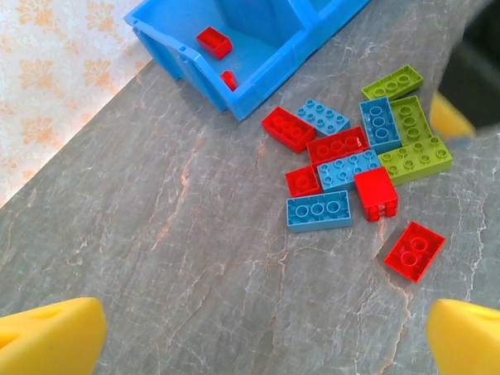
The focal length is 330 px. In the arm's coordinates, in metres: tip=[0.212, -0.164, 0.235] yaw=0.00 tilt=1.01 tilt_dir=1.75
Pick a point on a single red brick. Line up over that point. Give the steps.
Single red brick: pixel (414, 251)
Going straight down, the gripper lands at: (344, 359)
Offset right in the image ≈ 0.073 m
Offset up in the image ≈ 0.081 m
Image right, in the arm's axes = (cos(yaw), sin(yaw)) = (cos(0.00), sin(0.00)) = (1.000, 0.000)
Image up, in the arm's axes = (-sin(yaw), cos(yaw)) = (0.000, 1.000)
Move = offset right × image right + offset up × image up = 0.073 × (1.000, 0.000) + 0.081 × (0.000, 1.000) = (0.073, 0.081) m
New position = tip + move = (0.212, -0.164) + (0.073, 0.081) = (0.285, -0.083) m
Length of the move = √(0.073² + 0.081²) = 0.109 m
Lined up to begin with (within 0.02 m)? 0.109 ≥ 0.02, so no
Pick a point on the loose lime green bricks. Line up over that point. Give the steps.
Loose lime green bricks: pixel (414, 151)
Going straight down, the gripper lands at: (344, 359)
Offset right in the image ≈ 0.097 m
Offset up in the image ≈ 0.185 m
Image right, in the arm's axes = (cos(yaw), sin(yaw)) = (cos(0.00), sin(0.00)) = (1.000, 0.000)
Image up, in the arm's axes = (-sin(yaw), cos(yaw)) = (0.000, 1.000)
Move = offset right × image right + offset up × image up = 0.097 × (1.000, 0.000) + 0.185 × (0.000, 1.000) = (0.097, 0.185) m
New position = tip + move = (0.212, -0.164) + (0.097, 0.185) = (0.309, 0.021) m
Length of the move = √(0.097² + 0.185²) = 0.209 m
Lined up to begin with (within 0.02 m)? 0.209 ≥ 0.02, so no
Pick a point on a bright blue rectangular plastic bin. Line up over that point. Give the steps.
Bright blue rectangular plastic bin: pixel (273, 68)
Going straight down, the gripper lands at: (344, 359)
Offset right in the image ≈ -0.040 m
Offset up in the image ≈ 0.330 m
Image right, in the arm's axes = (cos(yaw), sin(yaw)) = (cos(0.00), sin(0.00)) = (1.000, 0.000)
Image up, in the arm's axes = (-sin(yaw), cos(yaw)) = (0.000, 1.000)
Move = offset right × image right + offset up × image up = -0.040 × (1.000, 0.000) + 0.330 × (0.000, 1.000) = (-0.040, 0.330) m
New position = tip + move = (0.212, -0.164) + (-0.040, 0.330) = (0.172, 0.166) m
Length of the move = √((-0.040)² + 0.330²) = 0.332 m
Lined up to begin with (within 0.02 m)? 0.332 ≥ 0.02, so no
